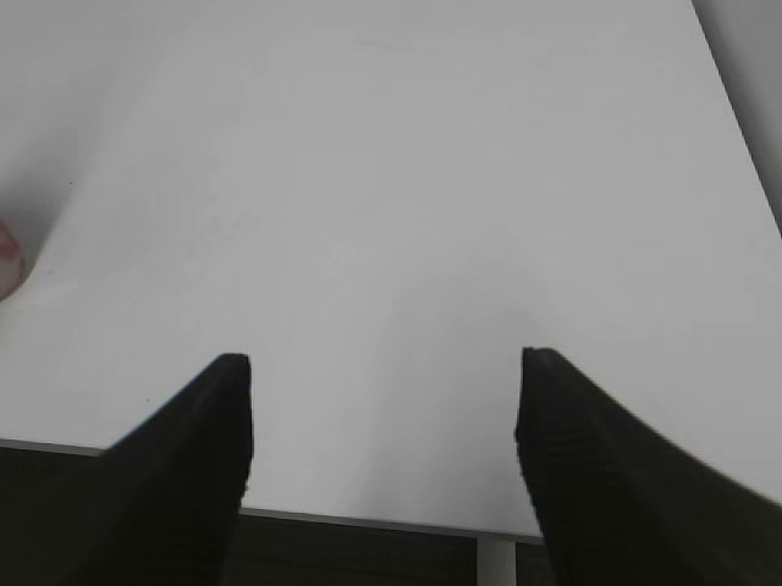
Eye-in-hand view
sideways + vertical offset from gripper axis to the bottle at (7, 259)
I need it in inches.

left by 9.7 in; down by 3.3 in

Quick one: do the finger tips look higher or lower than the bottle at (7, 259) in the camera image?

lower

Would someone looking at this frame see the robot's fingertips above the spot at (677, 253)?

no

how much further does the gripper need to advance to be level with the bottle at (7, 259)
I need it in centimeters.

27.3 cm

